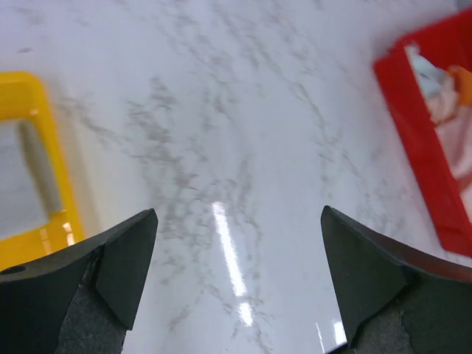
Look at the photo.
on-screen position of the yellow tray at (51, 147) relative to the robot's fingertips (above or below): Above.
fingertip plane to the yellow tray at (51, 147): 5.3 in.
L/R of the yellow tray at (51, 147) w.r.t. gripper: Left.
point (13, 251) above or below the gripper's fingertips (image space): Below.
